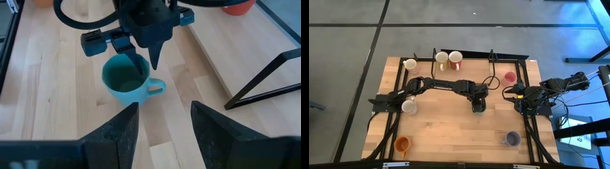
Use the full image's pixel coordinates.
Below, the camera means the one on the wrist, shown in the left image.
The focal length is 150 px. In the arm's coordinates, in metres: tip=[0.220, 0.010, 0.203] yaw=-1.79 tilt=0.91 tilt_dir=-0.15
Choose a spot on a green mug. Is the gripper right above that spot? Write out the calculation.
Green mug: pixel (126, 84)
Spot straight below the gripper: (167, 152)
Offset right in the picture ≈ -0.088 m
Offset up in the picture ≈ 0.146 m
Picture right, in the arm's axes = (cos(yaw), sin(yaw)) = (cos(-1.79), sin(-1.79)) = (-0.217, -0.976)
Picture up, in the arm's axes = (-sin(yaw), cos(yaw)) = (0.976, -0.217)
Move = offset right × picture right + offset up × picture up = -0.088 × (-0.217, -0.976) + 0.146 × (0.976, -0.217) = (0.162, 0.054) m
New position = tip + move = (0.220, 0.010) + (0.162, 0.054) = (0.382, 0.064) m
Distance to move = √(0.162² + 0.054²) = 0.171 m
Lined up (within 0.02 m)? 0.171 ≥ 0.02, so no
